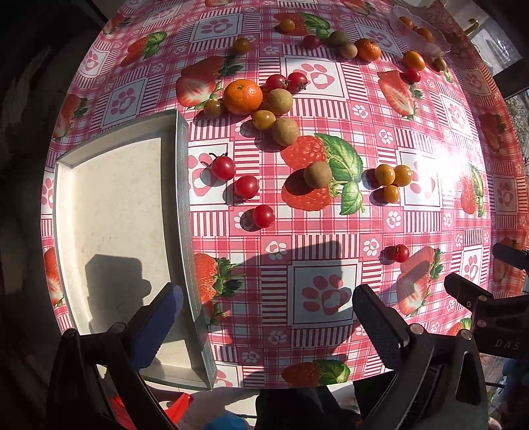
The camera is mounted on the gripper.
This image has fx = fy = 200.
Operator: More than 60 mm wide: is that true of the brown round fruit?
Robot: No.
Operator: Judging from the image, how far is the brown round fruit near [317, 175] from the white tray near [112, 211]?
Robot: Approximately 231 mm.
